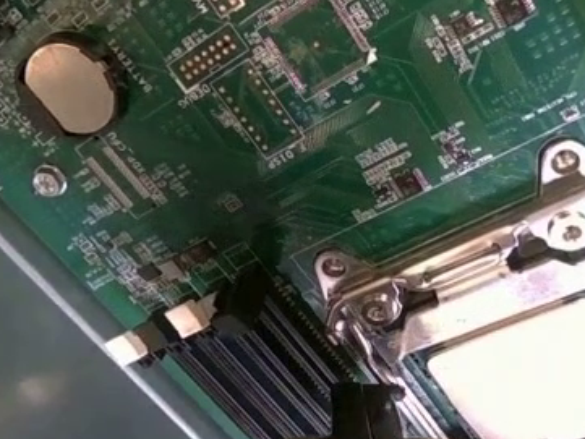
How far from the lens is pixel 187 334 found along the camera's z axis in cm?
14.5

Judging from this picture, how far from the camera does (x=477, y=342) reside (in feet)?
0.475

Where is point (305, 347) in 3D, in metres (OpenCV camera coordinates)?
(0.003, 0.032, 0.162)

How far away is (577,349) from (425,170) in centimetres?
5.4

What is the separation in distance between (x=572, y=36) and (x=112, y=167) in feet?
0.332

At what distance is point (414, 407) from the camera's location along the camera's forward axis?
0.169 m

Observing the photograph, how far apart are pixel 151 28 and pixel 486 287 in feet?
0.292

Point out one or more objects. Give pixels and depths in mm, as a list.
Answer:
- motherboard [444, 55]: 120 mm

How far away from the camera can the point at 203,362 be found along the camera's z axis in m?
0.171

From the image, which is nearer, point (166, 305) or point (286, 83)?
point (286, 83)

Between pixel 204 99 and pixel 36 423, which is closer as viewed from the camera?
pixel 204 99

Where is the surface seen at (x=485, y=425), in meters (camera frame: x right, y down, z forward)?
(0.049, 0.052, 0.159)

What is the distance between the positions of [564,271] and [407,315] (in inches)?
1.41

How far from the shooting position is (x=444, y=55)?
0.120 m

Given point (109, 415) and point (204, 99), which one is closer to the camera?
point (204, 99)

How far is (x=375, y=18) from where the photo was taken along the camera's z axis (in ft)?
0.390

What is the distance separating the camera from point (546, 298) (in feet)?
0.446

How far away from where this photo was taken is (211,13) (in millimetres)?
125
